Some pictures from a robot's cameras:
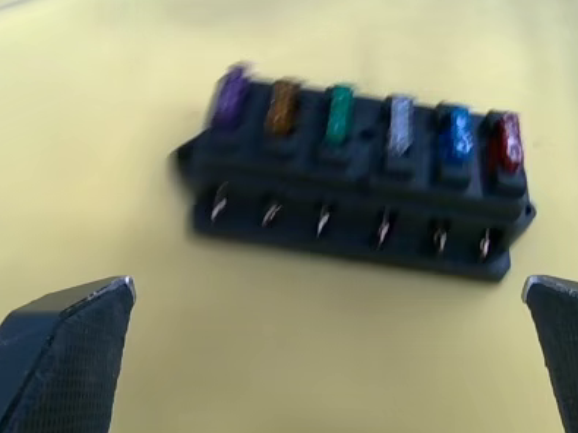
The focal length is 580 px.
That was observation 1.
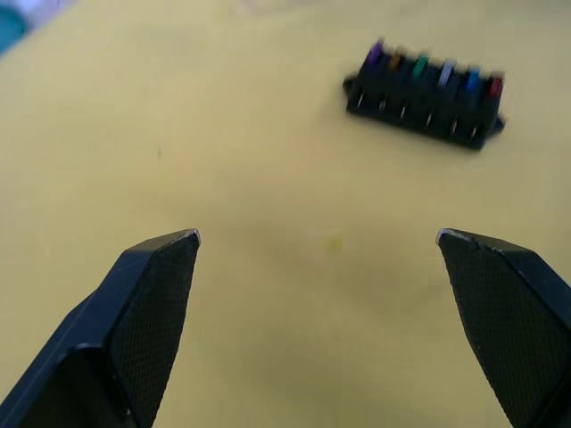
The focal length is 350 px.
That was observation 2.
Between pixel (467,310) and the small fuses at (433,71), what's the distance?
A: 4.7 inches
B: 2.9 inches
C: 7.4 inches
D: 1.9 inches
C
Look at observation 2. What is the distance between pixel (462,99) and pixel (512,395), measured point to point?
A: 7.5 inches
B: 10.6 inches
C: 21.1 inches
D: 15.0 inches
A
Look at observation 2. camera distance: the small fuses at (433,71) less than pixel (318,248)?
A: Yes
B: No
B
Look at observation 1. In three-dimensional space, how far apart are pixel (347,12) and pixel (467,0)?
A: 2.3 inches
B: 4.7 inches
A
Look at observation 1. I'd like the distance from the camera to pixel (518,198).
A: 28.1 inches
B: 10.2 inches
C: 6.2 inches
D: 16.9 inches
C
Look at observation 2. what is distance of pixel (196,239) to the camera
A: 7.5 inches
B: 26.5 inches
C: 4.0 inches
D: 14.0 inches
C
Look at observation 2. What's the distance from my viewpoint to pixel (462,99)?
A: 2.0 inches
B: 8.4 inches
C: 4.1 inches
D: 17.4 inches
B
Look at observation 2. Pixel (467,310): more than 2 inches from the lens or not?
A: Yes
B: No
A
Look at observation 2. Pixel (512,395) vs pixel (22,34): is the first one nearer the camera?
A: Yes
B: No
A
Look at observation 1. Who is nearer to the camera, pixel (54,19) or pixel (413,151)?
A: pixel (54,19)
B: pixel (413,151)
B
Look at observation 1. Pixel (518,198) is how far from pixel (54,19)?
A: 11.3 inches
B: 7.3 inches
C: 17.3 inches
B
